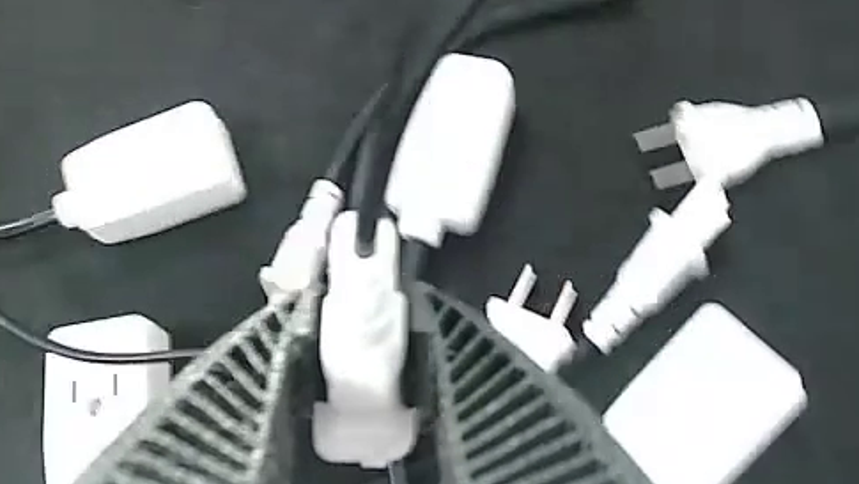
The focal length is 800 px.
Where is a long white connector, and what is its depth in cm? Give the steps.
Pixel: (358, 378)
Opposite edges: (320, 337), (408, 343)
Size in the image = sqrt((408 - 320)^2 + (343 - 337)^2) = 88 px
Real size ≈ 1.3 cm
Depth = focal length * real size / size in the image = 800 * 1.3 / 88 = 11.8 cm
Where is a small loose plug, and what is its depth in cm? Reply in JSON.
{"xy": [300, 256], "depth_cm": 22.7}
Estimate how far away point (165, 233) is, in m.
0.258
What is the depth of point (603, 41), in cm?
25.9
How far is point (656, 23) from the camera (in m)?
0.258
